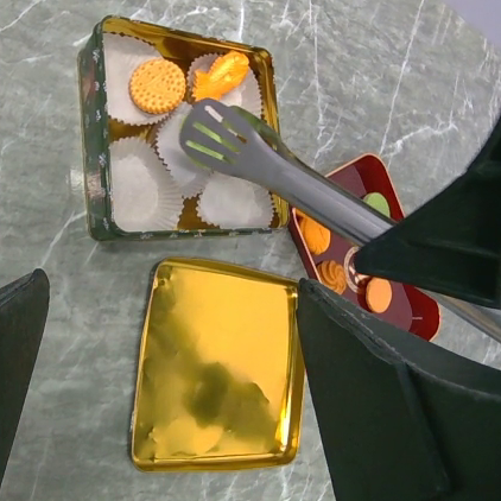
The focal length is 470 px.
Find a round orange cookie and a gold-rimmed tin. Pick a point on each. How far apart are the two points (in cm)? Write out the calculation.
Round orange cookie: at (157, 84), depth: about 39.8 cm
Gold-rimmed tin: at (90, 121), depth: about 36.4 cm
Offset across the image: about 6.4 cm
Depth offset = 39.8 - 36.4 = 3.4 cm
Total distance = sqrt(offset across the image^2 + depth offset^2) = sqrt(6.4^2 + 3.4^2) = 7.2 cm
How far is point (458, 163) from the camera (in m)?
0.671
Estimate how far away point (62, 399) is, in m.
0.353
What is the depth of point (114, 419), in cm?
37.1
